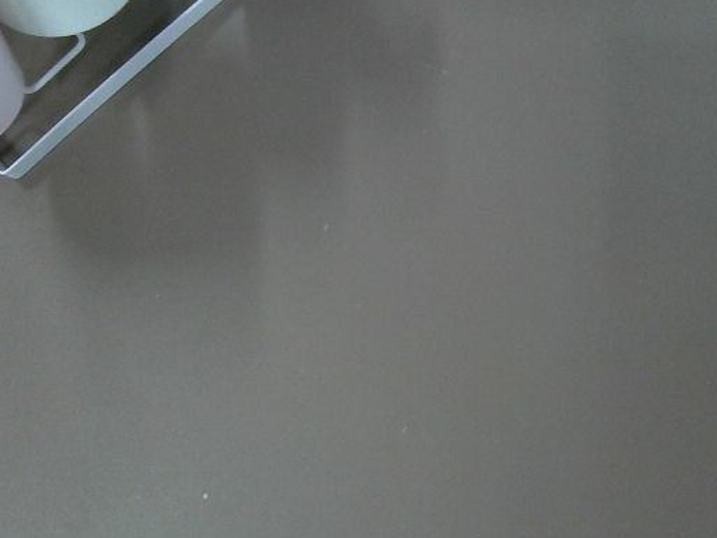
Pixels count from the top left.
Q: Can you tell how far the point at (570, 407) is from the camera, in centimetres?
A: approx. 36.1 cm
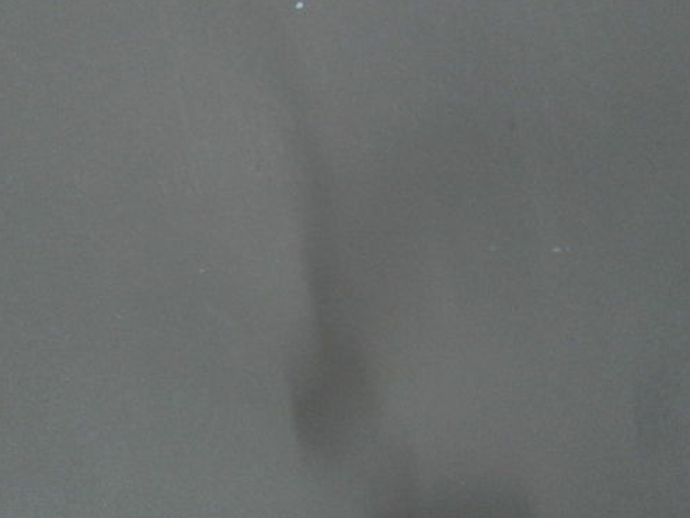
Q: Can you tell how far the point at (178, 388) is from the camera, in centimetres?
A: approx. 17.5 cm
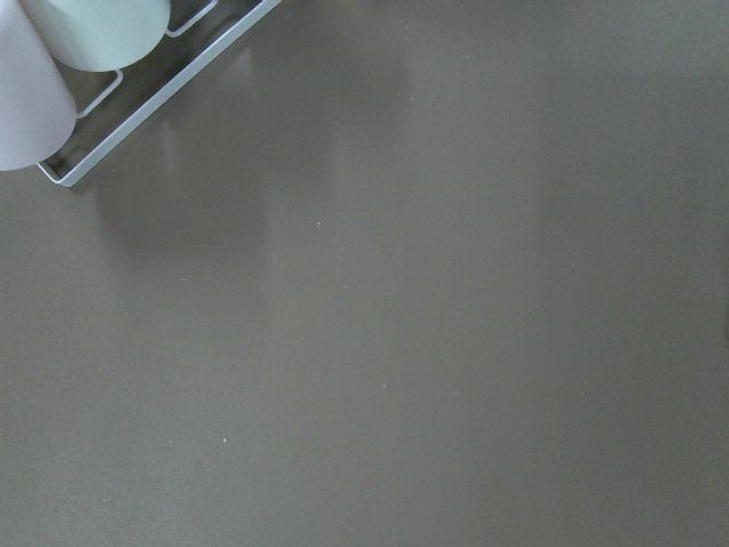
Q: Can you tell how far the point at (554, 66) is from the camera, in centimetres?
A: approx. 38.0 cm
